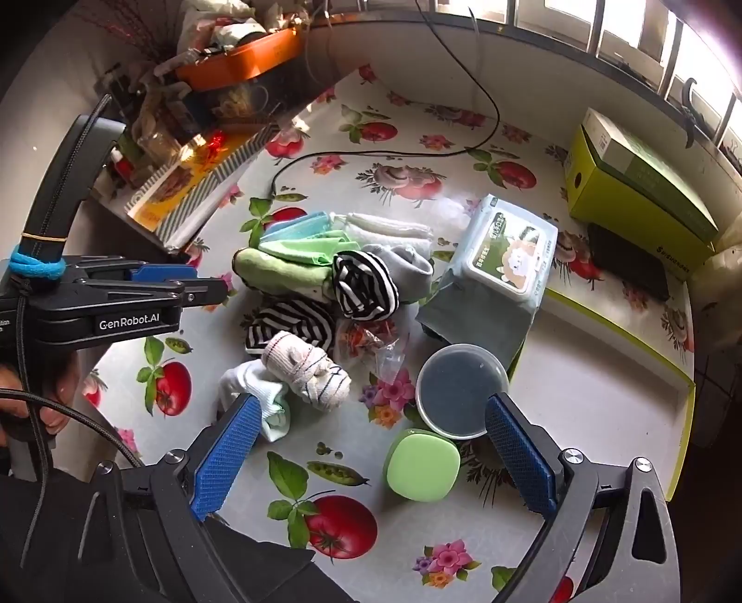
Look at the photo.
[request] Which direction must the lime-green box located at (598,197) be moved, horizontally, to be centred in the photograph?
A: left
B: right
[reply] A
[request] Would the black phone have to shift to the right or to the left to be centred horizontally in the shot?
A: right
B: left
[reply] B
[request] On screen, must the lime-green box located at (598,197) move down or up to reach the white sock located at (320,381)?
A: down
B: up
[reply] A
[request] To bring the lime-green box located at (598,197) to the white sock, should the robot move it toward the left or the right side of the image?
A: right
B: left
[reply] B
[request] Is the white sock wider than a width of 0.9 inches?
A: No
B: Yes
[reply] B
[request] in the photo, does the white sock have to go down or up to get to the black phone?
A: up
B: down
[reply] A
